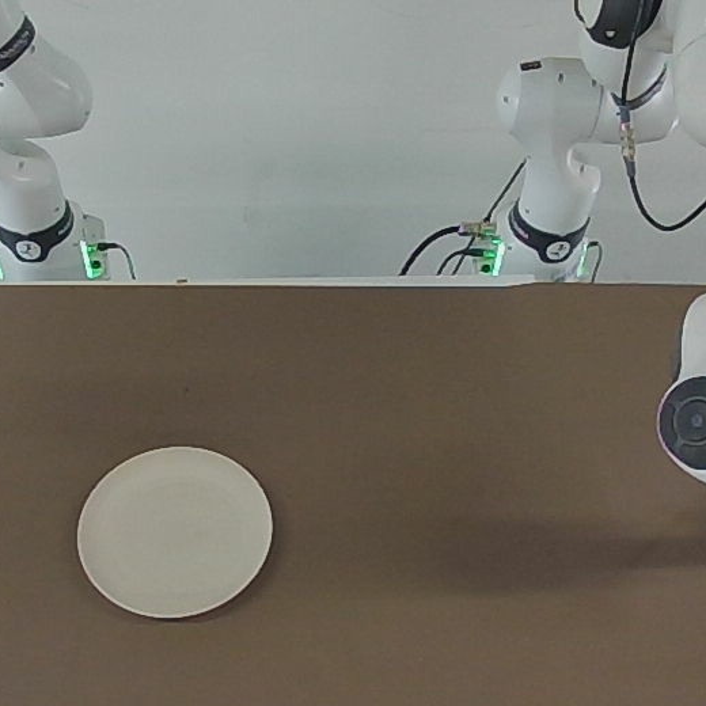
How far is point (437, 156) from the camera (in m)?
1.81
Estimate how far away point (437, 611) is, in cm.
94.7
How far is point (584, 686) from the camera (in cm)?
90.0
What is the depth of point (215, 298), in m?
1.24
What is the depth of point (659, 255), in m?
2.06
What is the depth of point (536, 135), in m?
1.15
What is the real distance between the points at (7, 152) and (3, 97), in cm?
11.3
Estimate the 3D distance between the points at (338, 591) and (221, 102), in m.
1.14
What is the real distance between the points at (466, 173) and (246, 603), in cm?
126.9
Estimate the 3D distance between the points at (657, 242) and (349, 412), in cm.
131.6
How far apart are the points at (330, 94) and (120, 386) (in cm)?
89.4
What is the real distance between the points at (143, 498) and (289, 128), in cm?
104.4
